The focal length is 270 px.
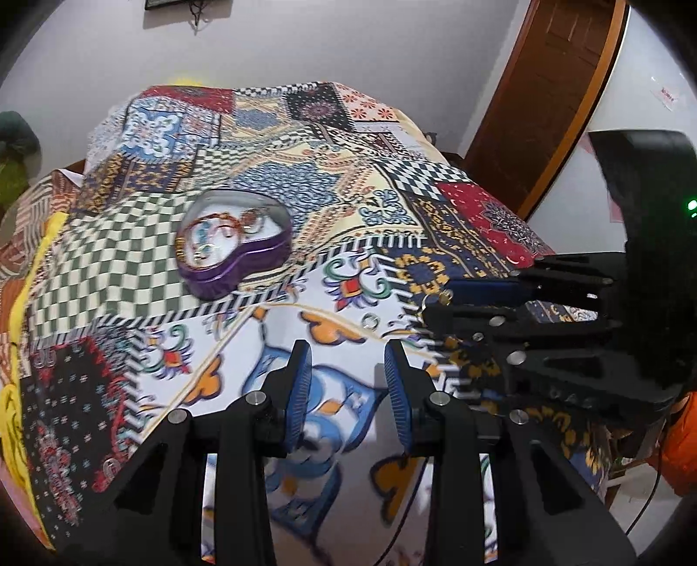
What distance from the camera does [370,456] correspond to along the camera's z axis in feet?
0.327

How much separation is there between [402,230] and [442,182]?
181mm

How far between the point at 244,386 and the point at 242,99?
0.696 m

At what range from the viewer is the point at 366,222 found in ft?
0.713

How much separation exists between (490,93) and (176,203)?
2244 millimetres

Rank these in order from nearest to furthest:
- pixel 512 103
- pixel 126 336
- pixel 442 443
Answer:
pixel 442 443 → pixel 126 336 → pixel 512 103

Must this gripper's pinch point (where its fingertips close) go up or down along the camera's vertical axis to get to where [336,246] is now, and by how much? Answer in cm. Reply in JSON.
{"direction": "up", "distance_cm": 6.0}

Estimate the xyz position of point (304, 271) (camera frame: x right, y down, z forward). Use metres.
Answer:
(-0.033, -0.007, 0.195)

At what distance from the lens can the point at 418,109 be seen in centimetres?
151.2

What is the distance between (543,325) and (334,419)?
0.344 feet

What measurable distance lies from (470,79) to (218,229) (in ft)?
6.914

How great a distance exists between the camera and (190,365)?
14.7cm

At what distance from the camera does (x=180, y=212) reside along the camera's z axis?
0.230 m

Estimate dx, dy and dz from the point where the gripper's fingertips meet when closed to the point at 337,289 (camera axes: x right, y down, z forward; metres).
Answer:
(-0.007, -0.029, 0.038)

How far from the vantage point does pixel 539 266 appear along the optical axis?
0.474ft

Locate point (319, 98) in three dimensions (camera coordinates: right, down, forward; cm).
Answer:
(-8.1, -48.7, 59.4)

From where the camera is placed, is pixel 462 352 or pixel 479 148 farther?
pixel 479 148

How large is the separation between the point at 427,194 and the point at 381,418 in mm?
256

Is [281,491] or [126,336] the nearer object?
[281,491]

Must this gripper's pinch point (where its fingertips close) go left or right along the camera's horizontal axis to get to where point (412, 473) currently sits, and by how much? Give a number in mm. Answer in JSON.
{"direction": "right", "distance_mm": 28}

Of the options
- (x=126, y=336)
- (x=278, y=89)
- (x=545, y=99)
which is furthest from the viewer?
(x=545, y=99)

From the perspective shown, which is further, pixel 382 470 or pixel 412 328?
pixel 412 328

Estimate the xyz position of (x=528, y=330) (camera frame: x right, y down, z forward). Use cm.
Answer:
(7.9, 2.2, 9.8)

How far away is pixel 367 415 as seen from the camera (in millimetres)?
116

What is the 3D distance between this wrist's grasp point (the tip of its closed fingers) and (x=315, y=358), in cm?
2.0

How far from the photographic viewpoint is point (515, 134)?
56.46 inches

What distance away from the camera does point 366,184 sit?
0.260 m
